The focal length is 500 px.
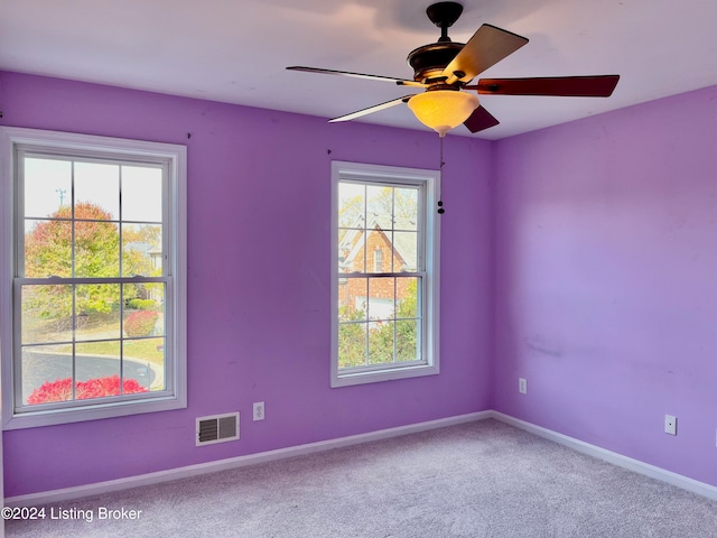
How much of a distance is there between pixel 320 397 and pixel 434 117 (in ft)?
7.81

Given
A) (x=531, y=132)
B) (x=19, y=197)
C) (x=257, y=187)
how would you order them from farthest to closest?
(x=531, y=132) → (x=257, y=187) → (x=19, y=197)

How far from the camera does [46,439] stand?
2797 mm

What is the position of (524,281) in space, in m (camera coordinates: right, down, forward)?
(1.35, 0.10, 4.05)

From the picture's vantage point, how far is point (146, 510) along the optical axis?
8.91 feet

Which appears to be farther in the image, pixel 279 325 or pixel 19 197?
pixel 279 325

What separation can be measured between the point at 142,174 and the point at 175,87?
57 cm

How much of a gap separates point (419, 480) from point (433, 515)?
421 millimetres

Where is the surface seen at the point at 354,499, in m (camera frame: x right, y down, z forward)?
(-0.02, 1.31, 2.84)

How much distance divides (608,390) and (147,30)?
3.47 metres

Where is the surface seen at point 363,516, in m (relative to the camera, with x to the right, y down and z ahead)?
(0.03, 1.32, 2.65)

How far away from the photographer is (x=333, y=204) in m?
3.60

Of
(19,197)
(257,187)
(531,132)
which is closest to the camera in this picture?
(19,197)

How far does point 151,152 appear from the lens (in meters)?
3.03

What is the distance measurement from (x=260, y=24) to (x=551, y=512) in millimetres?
2838

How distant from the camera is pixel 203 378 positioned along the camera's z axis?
3.20 meters

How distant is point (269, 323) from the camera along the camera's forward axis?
3.39m

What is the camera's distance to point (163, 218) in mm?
3152

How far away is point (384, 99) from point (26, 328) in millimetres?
2513

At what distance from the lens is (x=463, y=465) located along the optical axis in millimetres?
3309

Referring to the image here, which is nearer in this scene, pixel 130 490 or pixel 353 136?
pixel 130 490

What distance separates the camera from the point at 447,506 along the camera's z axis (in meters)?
2.77
